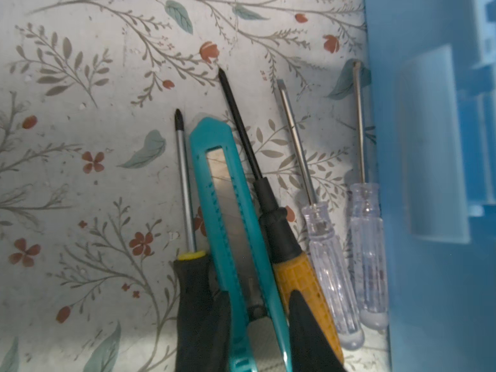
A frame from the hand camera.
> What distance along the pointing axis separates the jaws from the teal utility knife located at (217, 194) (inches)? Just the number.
1.6
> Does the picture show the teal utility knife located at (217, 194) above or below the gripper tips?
above
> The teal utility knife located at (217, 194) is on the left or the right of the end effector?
left
